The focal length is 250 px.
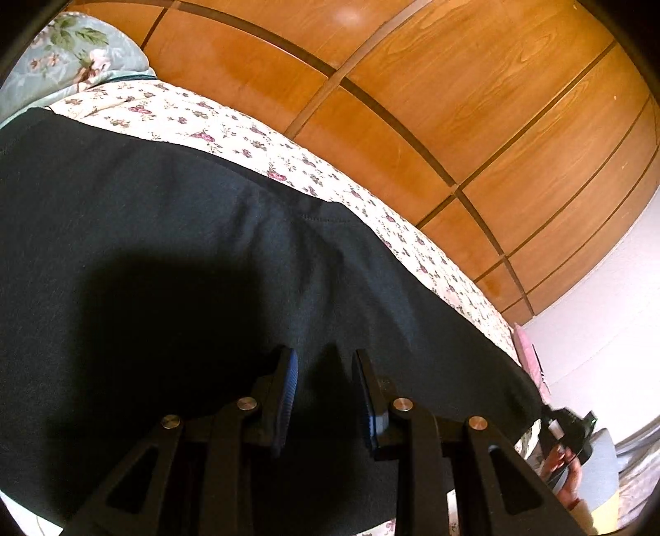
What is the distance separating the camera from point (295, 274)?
150 millimetres

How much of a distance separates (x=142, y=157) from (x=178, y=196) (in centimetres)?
4.8

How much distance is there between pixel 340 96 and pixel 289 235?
0.386m

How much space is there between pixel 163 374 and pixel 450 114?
1.977 ft

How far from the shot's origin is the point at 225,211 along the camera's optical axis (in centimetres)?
14.0

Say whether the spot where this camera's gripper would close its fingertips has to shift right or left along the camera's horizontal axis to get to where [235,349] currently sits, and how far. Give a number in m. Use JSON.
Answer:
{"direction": "left", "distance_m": 0.041}

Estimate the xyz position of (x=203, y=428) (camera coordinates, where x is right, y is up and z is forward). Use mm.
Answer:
(-37, -43, 62)

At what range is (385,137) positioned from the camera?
0.442 meters

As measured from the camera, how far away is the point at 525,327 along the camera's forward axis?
45.04 inches

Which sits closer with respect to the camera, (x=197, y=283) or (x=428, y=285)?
(x=197, y=283)

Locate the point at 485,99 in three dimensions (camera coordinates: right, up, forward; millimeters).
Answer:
(345, 407, 354)

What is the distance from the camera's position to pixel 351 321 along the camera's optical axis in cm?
15.8

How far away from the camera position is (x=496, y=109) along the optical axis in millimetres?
366

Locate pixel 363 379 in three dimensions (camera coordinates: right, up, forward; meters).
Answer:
(0.015, -0.035, 0.092)

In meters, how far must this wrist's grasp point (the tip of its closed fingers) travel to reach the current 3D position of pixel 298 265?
0.056

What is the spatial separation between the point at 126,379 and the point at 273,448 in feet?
0.218

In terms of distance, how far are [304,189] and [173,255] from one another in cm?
21.3

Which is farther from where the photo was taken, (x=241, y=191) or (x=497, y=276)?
(x=497, y=276)

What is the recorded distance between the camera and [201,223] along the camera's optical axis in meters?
0.126

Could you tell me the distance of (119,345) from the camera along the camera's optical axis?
7.7cm

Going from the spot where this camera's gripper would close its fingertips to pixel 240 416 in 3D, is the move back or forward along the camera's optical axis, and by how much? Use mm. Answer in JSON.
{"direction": "back", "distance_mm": 64}

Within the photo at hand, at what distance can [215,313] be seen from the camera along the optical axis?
11.3 centimetres

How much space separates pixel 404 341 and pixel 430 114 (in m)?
0.476

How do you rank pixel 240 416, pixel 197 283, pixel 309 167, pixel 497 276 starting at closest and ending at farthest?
1. pixel 240 416
2. pixel 197 283
3. pixel 309 167
4. pixel 497 276

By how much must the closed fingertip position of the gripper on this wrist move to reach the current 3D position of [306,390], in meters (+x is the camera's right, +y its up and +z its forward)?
(-0.009, -0.015, -0.014)

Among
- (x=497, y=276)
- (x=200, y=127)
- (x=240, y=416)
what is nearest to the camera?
(x=240, y=416)

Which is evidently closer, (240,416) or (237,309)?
(240,416)
